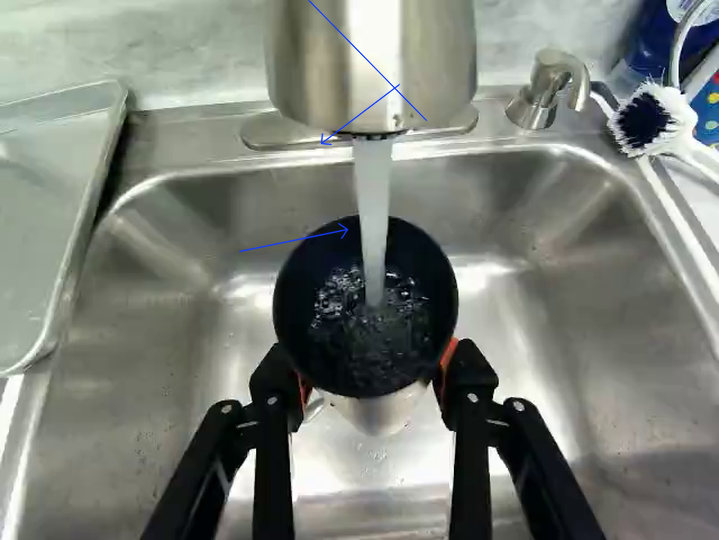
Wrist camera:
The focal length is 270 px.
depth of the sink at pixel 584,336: 13.4 inches
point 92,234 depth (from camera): 9.3 inches
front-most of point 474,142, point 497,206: point 474,142
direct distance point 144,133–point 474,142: 14.6 inches
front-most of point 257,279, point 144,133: point 144,133
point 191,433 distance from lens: 13.2 inches
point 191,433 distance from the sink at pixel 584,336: 20.1 inches
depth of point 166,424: 11.9 inches
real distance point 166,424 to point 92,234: 8.5 inches
